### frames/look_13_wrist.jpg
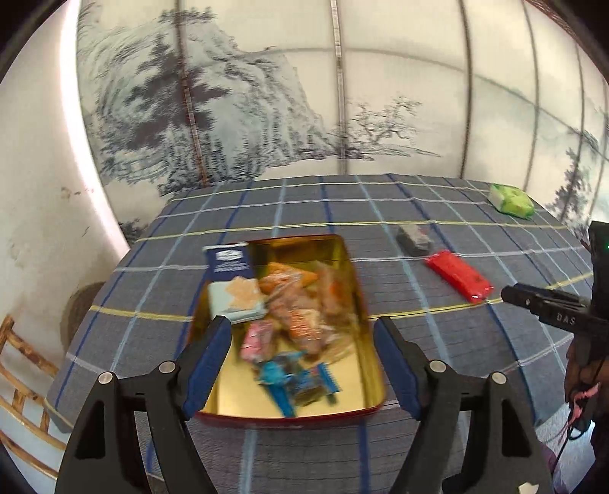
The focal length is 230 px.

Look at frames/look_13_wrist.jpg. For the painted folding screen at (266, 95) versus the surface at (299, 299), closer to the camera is the surface at (299, 299).
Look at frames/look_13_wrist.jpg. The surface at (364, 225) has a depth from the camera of 429 millimeters.
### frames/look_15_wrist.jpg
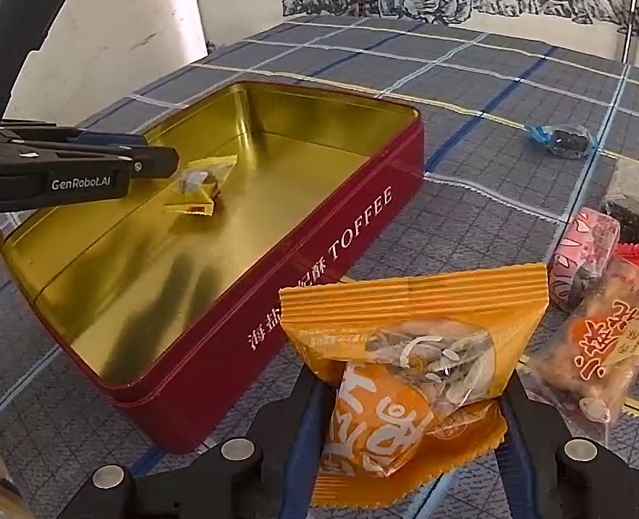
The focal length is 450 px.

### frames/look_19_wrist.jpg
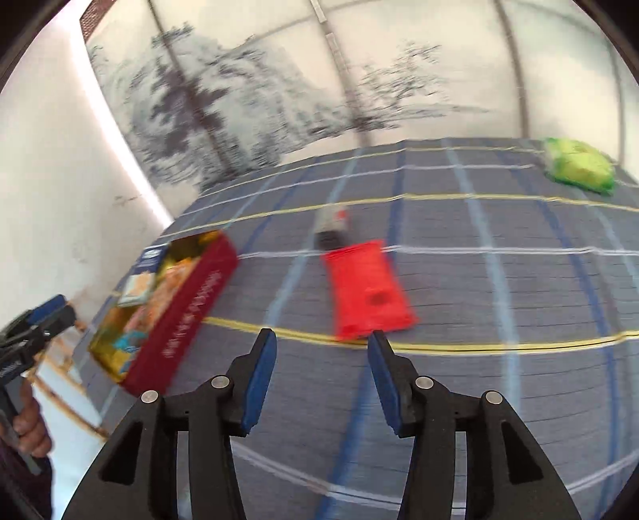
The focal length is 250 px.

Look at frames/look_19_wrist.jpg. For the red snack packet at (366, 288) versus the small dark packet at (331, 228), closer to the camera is the red snack packet.
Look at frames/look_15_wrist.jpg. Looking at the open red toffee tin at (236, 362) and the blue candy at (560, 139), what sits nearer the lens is the open red toffee tin.
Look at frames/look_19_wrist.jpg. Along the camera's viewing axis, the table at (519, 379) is 115 millimeters out.
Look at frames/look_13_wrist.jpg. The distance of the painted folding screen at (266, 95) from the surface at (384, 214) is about 523 millimeters.
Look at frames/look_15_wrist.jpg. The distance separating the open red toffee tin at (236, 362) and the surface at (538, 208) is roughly 202 millimeters.
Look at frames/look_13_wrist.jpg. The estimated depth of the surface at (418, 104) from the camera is 604 millimeters.
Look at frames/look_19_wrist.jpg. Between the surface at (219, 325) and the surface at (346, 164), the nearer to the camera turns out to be the surface at (219, 325).
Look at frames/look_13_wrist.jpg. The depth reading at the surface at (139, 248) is 434 millimeters.
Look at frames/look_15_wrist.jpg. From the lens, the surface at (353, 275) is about 237 millimeters away.
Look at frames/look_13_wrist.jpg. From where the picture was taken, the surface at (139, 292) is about 324 millimeters away.
